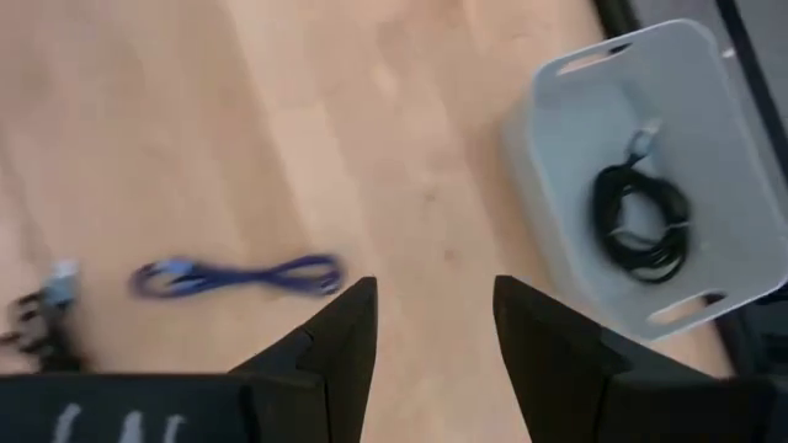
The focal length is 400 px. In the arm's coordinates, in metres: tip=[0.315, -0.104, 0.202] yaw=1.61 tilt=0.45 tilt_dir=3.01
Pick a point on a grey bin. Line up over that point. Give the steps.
Grey bin: pixel (560, 160)
Where the gripper would land: (387, 270)
Gap right in the picture ≈ 0.144 m
Gap up in the picture ≈ 0.090 m
Picture right, in the arm's axes = (cos(yaw), sin(yaw)) = (cos(1.61), sin(1.61)) = (-0.039, 0.999)
Picture up, in the arm's axes = (-sin(yaw), cos(yaw)) = (-0.999, -0.039)
Move = gap right × picture right + gap up × picture up = 0.144 × (-0.039, 0.999) + 0.090 × (-0.999, -0.039) = (-0.096, 0.140) m
New position = tip + move = (0.315, -0.104) + (-0.096, 0.140) = (0.219, 0.036) m
Distance to move = √((-0.096)² + 0.140²) = 0.170 m
Lined up to begin with (within 0.02 m)? 0.170 ≥ 0.02, so no
